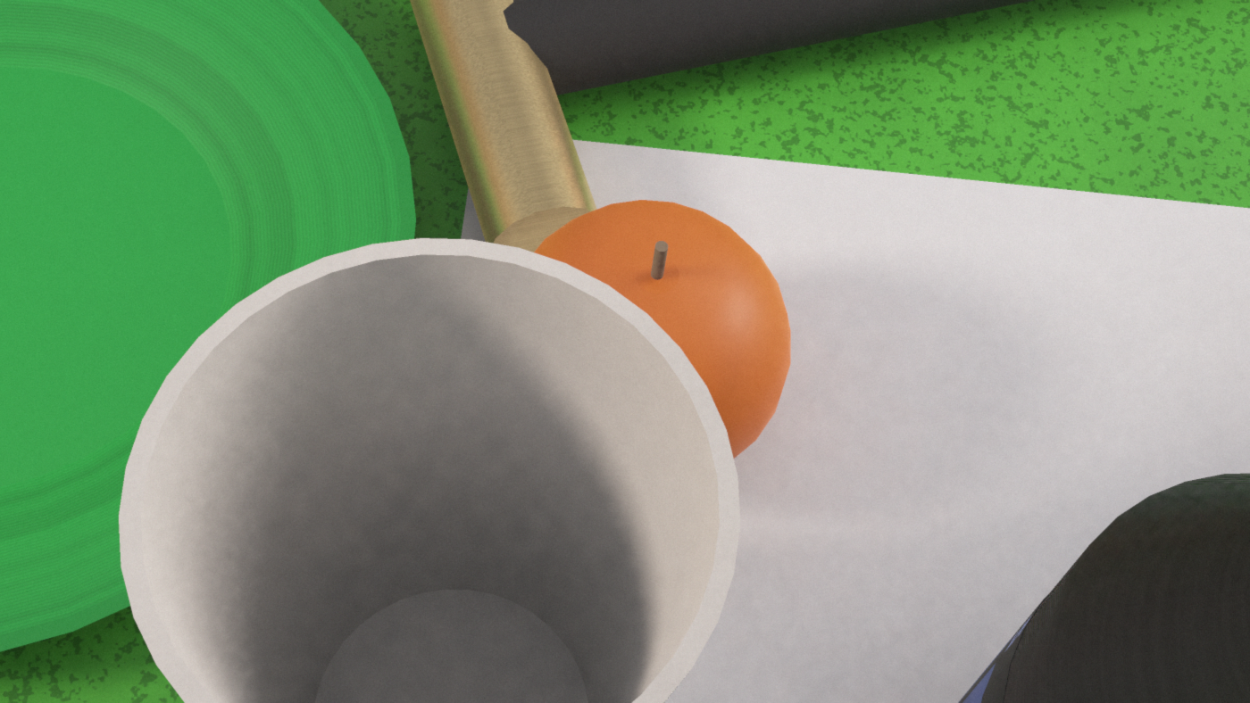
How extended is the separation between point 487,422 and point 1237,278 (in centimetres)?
20.6

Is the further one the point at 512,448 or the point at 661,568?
the point at 512,448

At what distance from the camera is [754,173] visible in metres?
0.401

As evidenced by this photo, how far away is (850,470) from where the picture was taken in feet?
1.192

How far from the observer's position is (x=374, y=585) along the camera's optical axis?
327 mm

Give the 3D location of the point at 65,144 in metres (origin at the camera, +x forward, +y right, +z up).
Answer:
(0.389, -0.133, 0.049)

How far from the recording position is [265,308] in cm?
24.5

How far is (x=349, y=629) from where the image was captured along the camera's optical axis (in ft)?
1.085

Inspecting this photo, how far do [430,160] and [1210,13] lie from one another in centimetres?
21.4

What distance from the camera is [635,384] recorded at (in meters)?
0.256

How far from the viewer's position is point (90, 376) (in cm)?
36.0

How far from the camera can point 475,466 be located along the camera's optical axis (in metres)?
0.300

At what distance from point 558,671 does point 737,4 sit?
0.550 feet

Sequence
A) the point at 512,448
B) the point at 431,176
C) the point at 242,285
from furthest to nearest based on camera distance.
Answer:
the point at 431,176, the point at 242,285, the point at 512,448

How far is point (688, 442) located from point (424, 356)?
5.2 cm

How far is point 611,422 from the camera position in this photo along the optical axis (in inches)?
10.59

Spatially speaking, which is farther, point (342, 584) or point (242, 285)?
point (242, 285)

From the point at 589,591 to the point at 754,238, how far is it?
0.379ft

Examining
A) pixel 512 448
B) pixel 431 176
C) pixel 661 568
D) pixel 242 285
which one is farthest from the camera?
pixel 431 176

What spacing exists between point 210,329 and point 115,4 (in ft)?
0.626

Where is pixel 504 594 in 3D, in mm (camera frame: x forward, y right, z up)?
(337, -25, -50)

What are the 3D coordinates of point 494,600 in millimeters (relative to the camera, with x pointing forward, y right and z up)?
(338, -27, -52)

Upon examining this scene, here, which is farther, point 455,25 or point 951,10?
point 951,10
